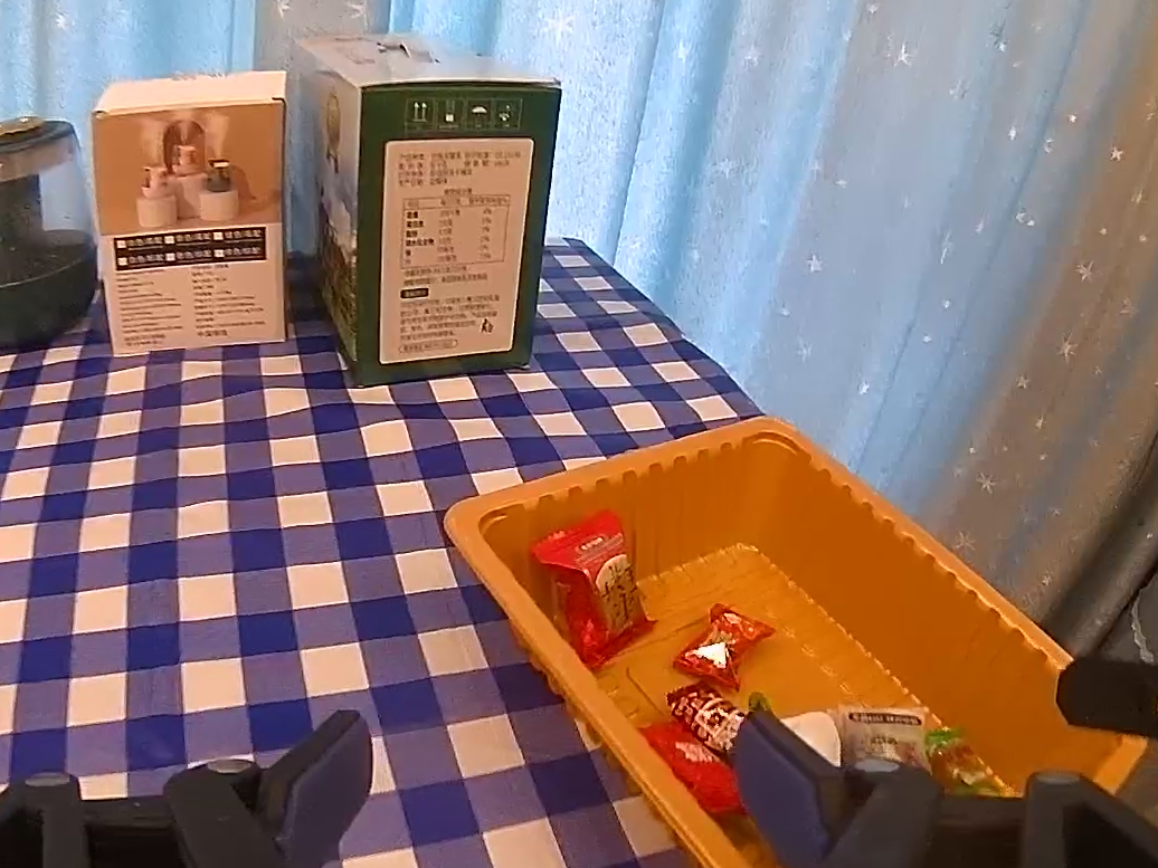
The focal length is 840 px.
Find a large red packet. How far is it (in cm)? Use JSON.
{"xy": [595, 589], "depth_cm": 37.1}
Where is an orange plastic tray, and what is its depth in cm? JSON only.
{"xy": [801, 471], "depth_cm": 44.1}
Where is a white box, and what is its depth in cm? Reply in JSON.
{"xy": [195, 209], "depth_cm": 50.0}
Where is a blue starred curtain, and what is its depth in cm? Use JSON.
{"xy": [801, 97], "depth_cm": 76.1}
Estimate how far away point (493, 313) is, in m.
0.55
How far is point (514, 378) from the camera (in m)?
0.57
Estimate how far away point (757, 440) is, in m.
0.45
